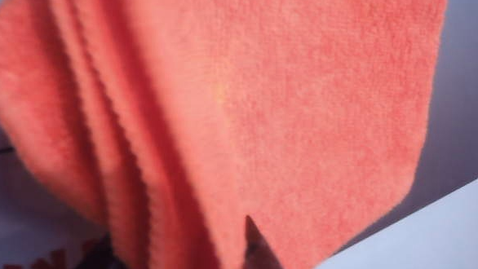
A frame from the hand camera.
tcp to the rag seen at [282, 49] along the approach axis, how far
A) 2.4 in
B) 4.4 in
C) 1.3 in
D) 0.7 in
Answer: A
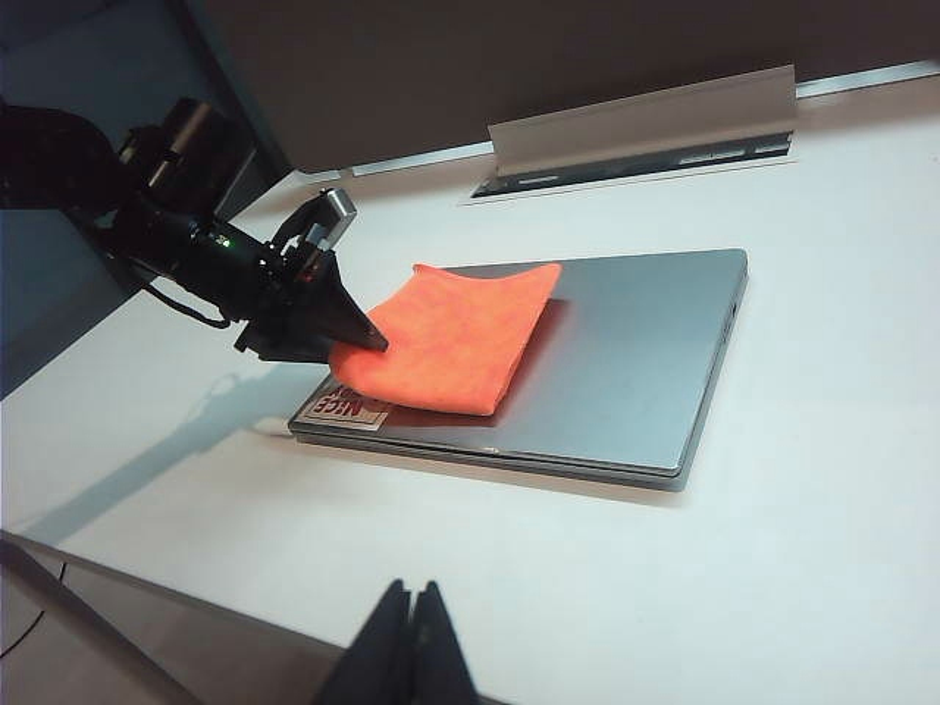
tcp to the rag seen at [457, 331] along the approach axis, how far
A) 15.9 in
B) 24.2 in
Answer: A
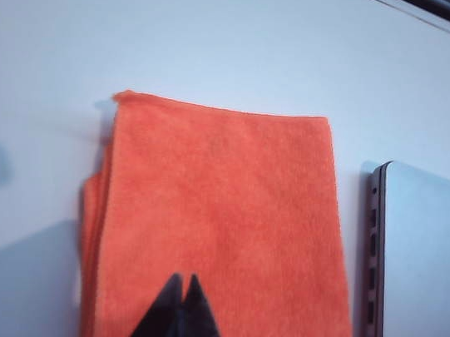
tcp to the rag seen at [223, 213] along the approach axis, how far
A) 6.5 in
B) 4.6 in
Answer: B
